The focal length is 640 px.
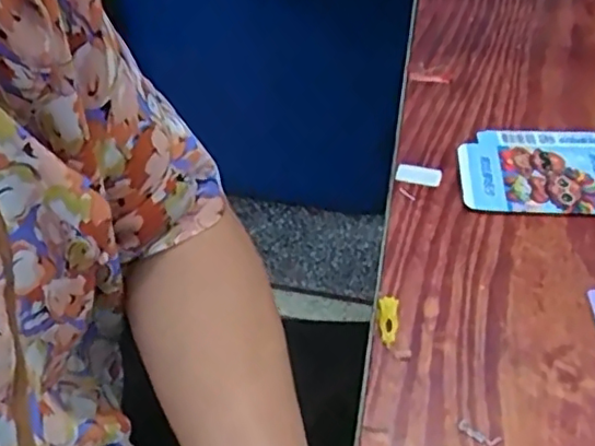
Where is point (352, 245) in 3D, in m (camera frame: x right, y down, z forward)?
(0.107, 0.044, 1.251)

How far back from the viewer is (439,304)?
1.330ft

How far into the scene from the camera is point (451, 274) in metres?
0.42

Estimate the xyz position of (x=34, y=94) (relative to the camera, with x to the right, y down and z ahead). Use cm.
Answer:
(-10.1, -4.9, 24.3)

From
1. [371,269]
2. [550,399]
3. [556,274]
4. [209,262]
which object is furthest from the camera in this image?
[371,269]

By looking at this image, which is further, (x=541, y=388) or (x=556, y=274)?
(x=556, y=274)

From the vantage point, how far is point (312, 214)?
131.6 centimetres

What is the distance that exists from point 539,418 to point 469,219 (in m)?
0.14

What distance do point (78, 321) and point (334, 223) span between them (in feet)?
3.29

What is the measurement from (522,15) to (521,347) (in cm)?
36.0

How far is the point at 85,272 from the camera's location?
295 mm

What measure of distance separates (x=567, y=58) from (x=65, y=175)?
47.1 cm

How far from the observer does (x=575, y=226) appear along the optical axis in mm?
445

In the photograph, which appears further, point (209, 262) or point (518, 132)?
point (518, 132)

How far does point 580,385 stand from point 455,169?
0.18 m

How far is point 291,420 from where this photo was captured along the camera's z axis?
28.3 centimetres

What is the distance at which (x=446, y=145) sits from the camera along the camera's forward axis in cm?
49.9

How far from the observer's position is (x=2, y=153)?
0.23m

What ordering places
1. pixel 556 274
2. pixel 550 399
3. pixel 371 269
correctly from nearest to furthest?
pixel 550 399, pixel 556 274, pixel 371 269

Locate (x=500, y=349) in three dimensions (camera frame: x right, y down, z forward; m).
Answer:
(0.120, 0.075, 0.382)

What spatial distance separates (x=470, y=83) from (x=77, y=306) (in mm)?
391

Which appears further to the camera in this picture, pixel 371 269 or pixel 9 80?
pixel 371 269

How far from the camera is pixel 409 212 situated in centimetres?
46.0
